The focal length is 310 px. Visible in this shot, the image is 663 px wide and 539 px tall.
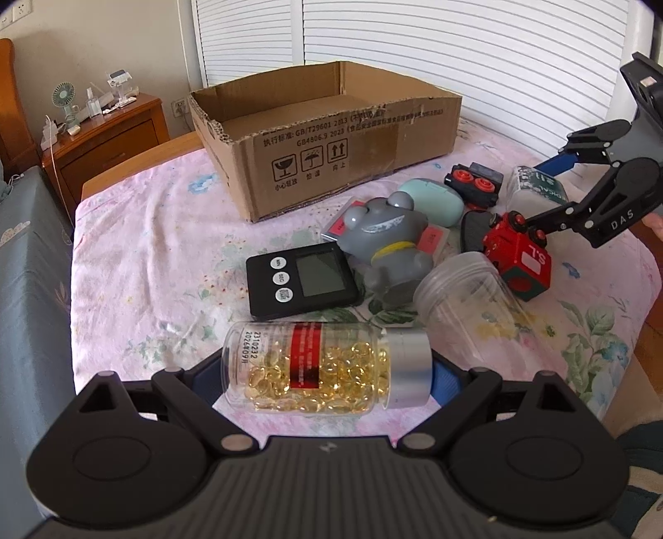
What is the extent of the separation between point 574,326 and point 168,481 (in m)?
0.253

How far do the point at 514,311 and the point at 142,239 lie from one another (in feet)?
1.015

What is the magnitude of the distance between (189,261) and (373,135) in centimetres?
18.7

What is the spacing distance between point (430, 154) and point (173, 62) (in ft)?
4.662

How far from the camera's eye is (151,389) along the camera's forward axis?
0.081 m

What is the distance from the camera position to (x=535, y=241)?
185mm

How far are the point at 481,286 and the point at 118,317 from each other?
0.791 ft

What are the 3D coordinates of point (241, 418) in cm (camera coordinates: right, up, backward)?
(-4.6, -7.5, -14.9)

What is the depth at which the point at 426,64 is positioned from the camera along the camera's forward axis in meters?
0.498

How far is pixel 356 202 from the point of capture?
25.0 cm

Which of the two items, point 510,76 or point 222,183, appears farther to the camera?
point 510,76

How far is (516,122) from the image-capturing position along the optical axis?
44.5 cm

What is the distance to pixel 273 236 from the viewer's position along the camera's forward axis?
0.783 ft

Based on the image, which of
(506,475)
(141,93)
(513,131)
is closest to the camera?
(506,475)

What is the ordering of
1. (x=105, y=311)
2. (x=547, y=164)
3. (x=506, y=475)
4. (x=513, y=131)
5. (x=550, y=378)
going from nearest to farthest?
(x=506, y=475)
(x=550, y=378)
(x=105, y=311)
(x=547, y=164)
(x=513, y=131)

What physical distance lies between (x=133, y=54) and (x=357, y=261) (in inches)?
57.56

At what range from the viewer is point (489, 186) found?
9.33 inches

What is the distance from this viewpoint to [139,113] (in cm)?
79.8

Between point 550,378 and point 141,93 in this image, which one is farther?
point 141,93

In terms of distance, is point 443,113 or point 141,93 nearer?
point 443,113

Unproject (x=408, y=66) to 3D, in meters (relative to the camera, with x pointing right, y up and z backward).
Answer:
(0.172, 0.451, -0.530)

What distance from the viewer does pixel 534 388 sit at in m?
0.078

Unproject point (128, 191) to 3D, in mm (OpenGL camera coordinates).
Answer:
(-235, 103, -299)
